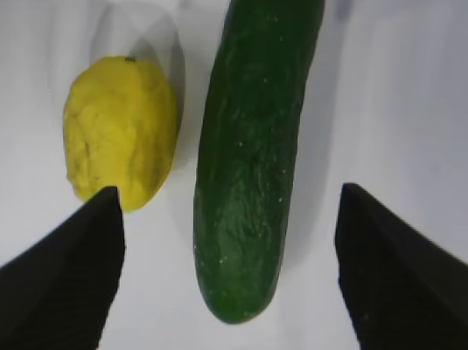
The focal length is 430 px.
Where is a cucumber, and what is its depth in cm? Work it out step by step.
Location: (255, 150)
Edge pixels: (204, 116), (297, 131)
Size in pixels = sqrt((297 - 204)^2 + (131 - 116)^2) = 94 px
Physical size: about 3.7 cm
Depth = focal length * physical size / size in pixels = 430 * 3.7 / 94 = 16.9 cm
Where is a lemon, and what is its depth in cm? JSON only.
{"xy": [120, 132], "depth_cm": 16.3}
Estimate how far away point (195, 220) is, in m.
0.178
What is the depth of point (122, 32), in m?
0.199
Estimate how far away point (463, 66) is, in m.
0.184
